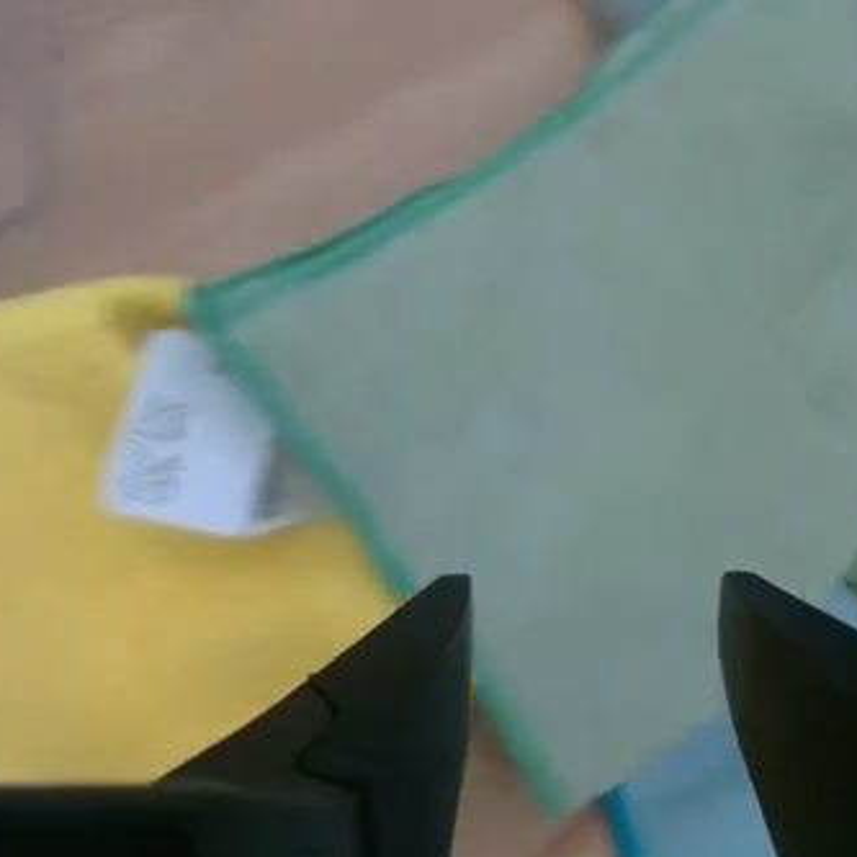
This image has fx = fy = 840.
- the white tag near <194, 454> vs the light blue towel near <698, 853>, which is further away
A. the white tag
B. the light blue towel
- B
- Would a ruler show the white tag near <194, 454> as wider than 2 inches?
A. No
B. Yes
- A
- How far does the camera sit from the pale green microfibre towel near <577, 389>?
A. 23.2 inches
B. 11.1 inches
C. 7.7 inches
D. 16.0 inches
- B
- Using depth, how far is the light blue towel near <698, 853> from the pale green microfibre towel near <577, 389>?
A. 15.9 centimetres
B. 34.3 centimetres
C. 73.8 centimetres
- A
